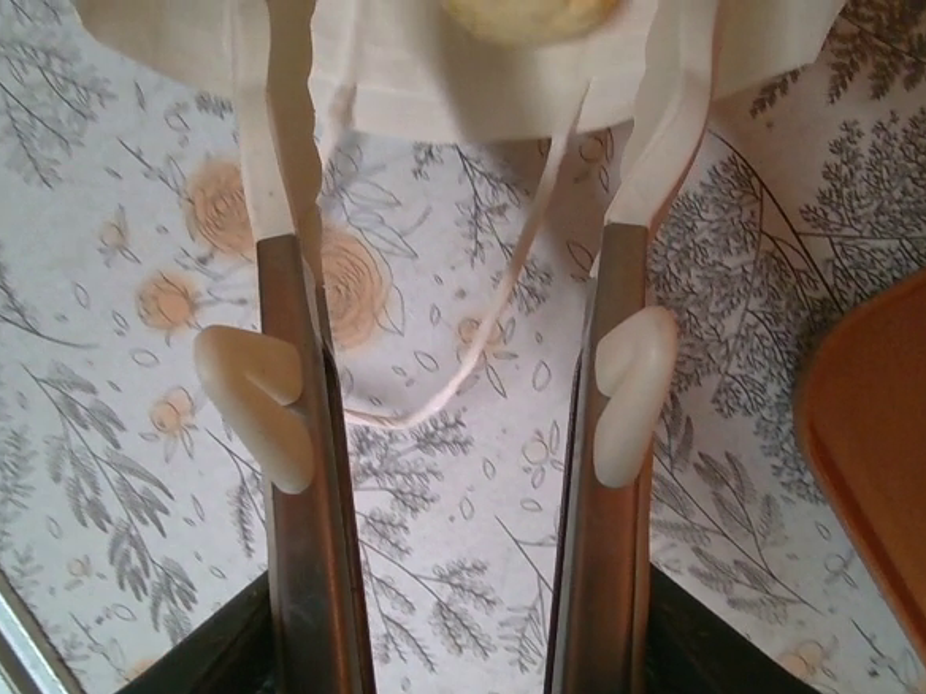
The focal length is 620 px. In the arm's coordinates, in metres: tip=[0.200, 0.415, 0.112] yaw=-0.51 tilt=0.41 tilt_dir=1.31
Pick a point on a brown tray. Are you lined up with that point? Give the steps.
Brown tray: pixel (874, 395)
Where the gripper would land: (488, 462)
Gap right in the image ≈ 0.113 m
Gap up in the image ≈ 0.021 m
Image right, in the arm's axes = (cos(yaw), sin(yaw)) = (cos(-0.51), sin(-0.51)) = (0.873, -0.488)
Image up, in the arm's axes = (-sin(yaw), cos(yaw)) = (0.488, 0.873)
Move = gap right · image right + gap up · image up = 0.113 · (0.873, -0.488) + 0.021 · (0.488, 0.873) = (0.109, -0.037) m
Goal = tip + move = (0.200, 0.415) + (0.109, -0.037) = (0.309, 0.378) m
Length of the move = √(0.109² + (-0.037)²) = 0.115 m
Lined up (within 0.02 m)? 0.115 ≥ 0.02, so no
